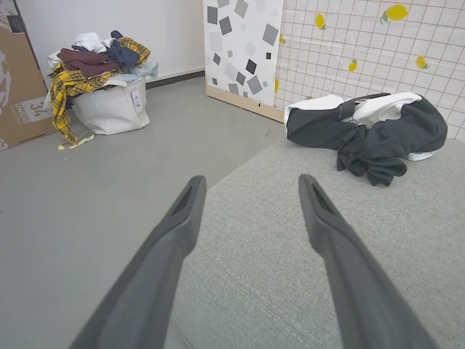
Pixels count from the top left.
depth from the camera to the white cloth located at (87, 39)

It's about 96.8 cm away.

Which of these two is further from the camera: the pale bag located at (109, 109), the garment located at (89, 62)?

That's the pale bag.

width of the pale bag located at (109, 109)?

21.3 cm or so.

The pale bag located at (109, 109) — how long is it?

31.9 cm or so.

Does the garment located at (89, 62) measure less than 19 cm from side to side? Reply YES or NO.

YES

